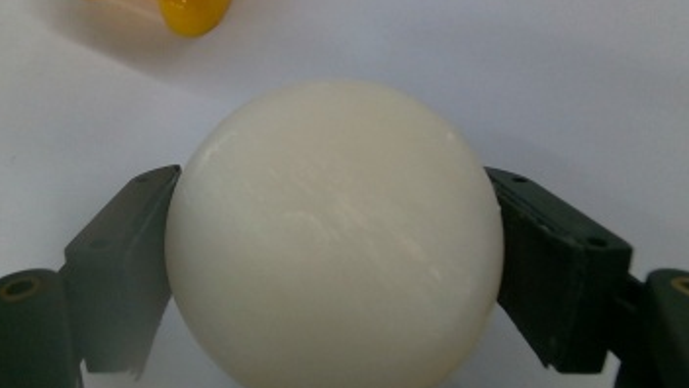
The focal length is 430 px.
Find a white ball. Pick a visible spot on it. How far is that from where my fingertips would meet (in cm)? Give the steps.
Where the fingertips would meet: at (322, 191), depth: about 11.2 cm
White ball: at (333, 234), depth: about 7.1 cm
Forward = object depth - fingertip depth = 7.1 - 11.2 = -4.1 cm
Right of the fingertips: about -0.1 cm
Down from the fingertips: about 0.5 cm
Total distance = sqrt(forward^2 + right^2 + down^2) = sqrt((-4.1)^2 + (-0.1)^2 + 0.5^2) = 4.1 cm
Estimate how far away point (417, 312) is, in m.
0.069
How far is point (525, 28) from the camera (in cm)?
17.0
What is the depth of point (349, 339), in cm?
6.8
